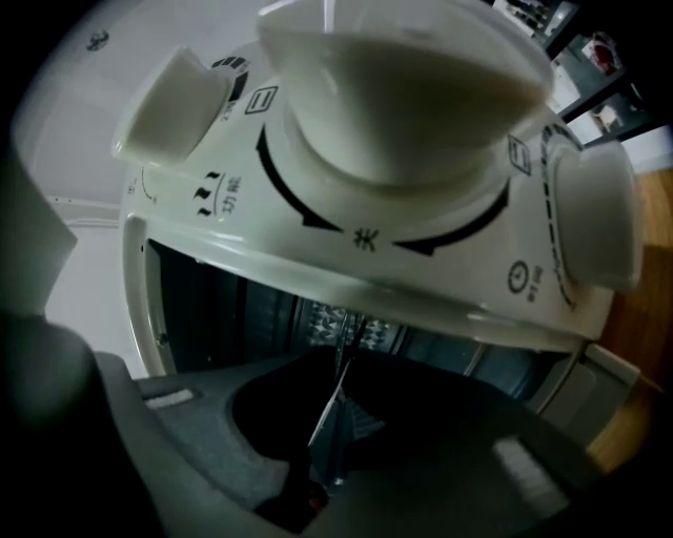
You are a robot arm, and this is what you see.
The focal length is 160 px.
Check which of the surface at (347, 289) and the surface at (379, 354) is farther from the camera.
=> Between the surface at (347, 289) and the surface at (379, 354), the greater distance from the camera belongs to the surface at (379, 354).
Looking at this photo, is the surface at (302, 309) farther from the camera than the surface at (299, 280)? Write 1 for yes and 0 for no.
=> 1
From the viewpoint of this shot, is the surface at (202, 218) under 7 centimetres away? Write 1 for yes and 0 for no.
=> 1
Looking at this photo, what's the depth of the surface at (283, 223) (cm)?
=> The surface at (283, 223) has a depth from the camera of 3.0 centimetres.
